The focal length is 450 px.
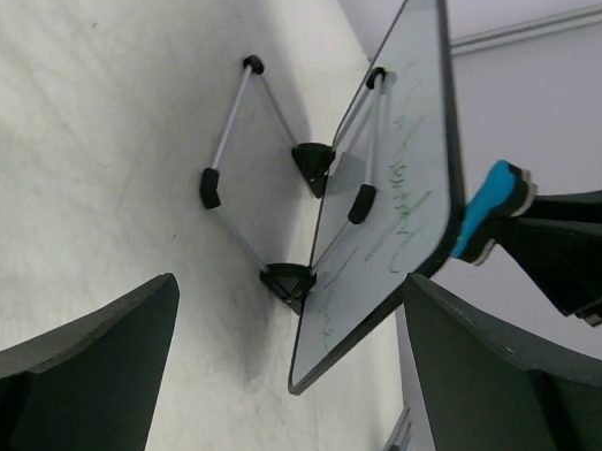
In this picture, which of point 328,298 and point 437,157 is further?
point 328,298

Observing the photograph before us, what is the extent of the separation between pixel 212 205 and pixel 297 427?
8.41 inches

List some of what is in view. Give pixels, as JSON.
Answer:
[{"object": "thin wire stand", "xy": [229, 123]}]

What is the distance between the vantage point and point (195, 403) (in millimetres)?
249

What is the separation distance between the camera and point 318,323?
0.291m

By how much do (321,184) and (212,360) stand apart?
0.813 ft

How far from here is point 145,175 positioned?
233mm

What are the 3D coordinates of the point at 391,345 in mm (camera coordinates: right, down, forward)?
(168, 223, 834)

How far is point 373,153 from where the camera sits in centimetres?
30.9

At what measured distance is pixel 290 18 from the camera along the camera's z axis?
19.22 inches

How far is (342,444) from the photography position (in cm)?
49.1

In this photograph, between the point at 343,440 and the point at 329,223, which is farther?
the point at 343,440

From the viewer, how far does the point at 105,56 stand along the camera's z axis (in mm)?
216

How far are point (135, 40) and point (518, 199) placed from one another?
241 millimetres

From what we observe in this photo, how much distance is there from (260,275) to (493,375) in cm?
26.7

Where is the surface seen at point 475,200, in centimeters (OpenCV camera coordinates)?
(11.9, -1.7, 30.9)

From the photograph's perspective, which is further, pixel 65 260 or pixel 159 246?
pixel 159 246

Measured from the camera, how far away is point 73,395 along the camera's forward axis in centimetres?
8.0
